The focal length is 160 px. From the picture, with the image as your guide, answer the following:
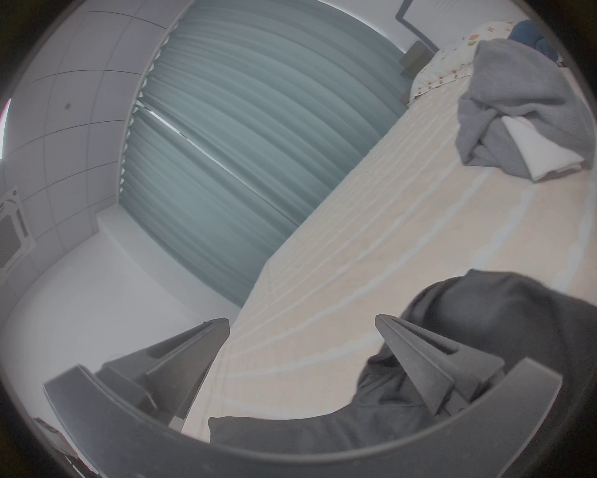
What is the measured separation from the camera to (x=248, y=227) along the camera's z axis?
1.54 metres

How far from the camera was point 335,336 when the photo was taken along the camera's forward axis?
0.20 m

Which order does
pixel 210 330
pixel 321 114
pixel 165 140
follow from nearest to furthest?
pixel 210 330 → pixel 321 114 → pixel 165 140

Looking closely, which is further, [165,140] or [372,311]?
[165,140]

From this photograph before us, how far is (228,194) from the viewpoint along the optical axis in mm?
1407

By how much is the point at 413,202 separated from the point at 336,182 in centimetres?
106.6

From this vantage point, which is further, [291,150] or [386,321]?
[291,150]

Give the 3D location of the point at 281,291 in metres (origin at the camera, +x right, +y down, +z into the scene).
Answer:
(-0.054, 0.172, 0.509)

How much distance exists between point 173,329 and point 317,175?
237.1cm

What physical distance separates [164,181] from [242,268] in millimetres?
1369

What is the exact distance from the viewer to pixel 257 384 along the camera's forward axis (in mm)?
247

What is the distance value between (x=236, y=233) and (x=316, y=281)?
1.42m

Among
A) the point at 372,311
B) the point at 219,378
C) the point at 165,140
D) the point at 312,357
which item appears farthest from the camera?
the point at 165,140

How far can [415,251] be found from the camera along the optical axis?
17.9 cm

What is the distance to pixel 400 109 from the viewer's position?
2.910 feet

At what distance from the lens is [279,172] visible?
1.26 metres

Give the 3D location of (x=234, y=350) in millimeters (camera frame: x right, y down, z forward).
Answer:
(-228, 401, 488)

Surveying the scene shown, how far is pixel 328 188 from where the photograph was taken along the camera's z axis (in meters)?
1.26

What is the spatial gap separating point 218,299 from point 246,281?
23.98 inches

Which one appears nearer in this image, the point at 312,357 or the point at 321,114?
the point at 312,357

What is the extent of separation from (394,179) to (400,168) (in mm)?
38

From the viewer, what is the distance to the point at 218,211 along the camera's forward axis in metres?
1.51

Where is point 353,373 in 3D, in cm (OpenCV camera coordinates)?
(6.0, 14.5, 13.7)
